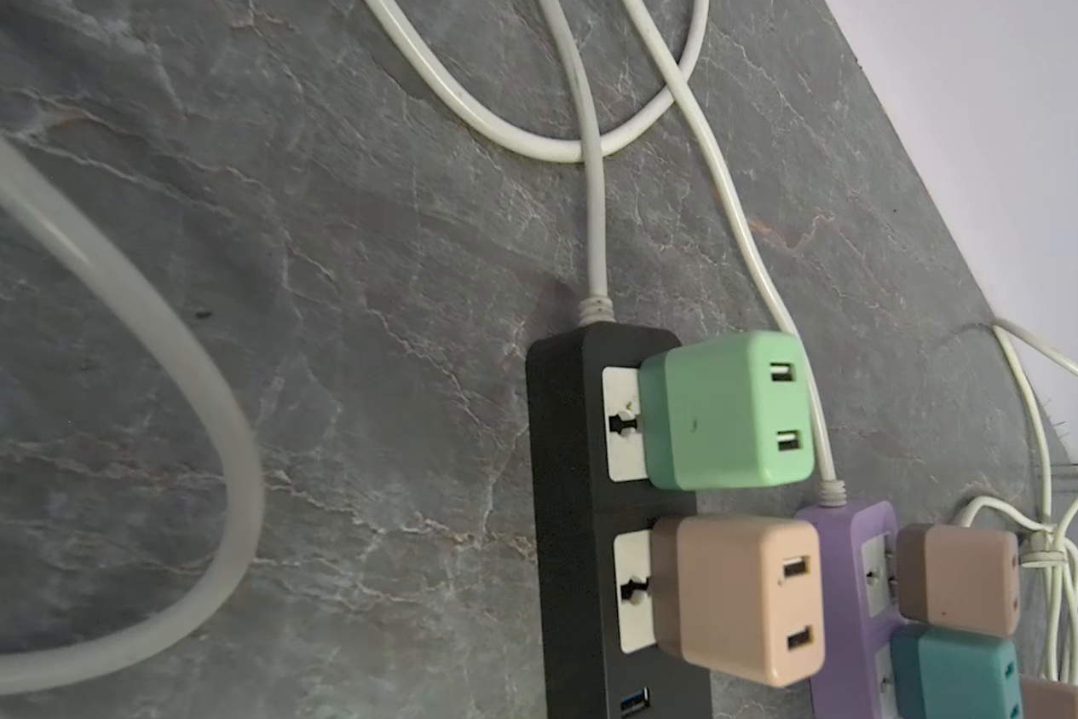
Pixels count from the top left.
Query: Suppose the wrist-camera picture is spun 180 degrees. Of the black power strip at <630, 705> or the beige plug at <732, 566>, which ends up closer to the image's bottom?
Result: The beige plug
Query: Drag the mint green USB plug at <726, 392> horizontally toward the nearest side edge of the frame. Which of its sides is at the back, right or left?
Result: Left
